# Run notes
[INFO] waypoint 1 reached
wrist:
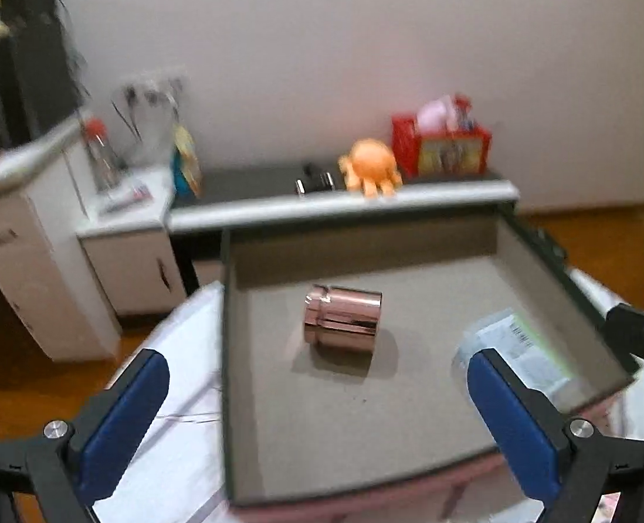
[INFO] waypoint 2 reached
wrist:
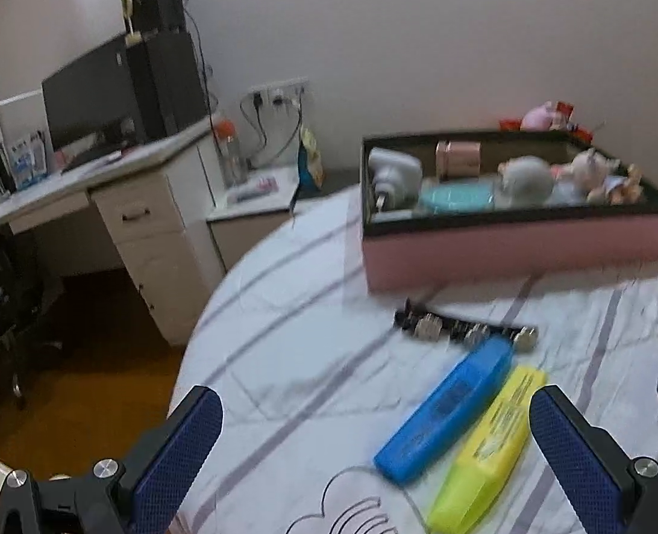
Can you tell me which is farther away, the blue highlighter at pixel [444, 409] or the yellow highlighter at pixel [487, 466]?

I'd go with the blue highlighter.

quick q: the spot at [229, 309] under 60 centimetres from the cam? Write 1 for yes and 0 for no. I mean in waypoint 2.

1

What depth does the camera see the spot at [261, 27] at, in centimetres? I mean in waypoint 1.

99.1 centimetres or so.

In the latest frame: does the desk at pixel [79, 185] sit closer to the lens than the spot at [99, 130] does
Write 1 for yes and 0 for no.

1

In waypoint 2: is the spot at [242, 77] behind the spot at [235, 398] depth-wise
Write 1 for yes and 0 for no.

1

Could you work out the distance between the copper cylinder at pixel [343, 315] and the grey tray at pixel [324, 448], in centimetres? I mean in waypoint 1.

I'd say 9.0 centimetres.

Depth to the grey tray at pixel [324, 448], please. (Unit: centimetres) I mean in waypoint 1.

The depth is 21.3 centimetres.

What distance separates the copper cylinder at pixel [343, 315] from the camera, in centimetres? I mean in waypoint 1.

23.7 centimetres.

